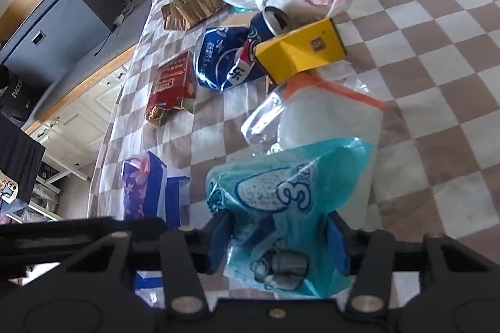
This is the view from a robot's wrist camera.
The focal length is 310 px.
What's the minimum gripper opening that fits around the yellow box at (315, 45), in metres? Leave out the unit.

0.026

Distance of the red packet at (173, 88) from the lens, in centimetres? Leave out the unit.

31.5

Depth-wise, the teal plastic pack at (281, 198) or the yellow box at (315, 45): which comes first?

teal plastic pack

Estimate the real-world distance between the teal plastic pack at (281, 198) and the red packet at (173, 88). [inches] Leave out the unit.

9.3

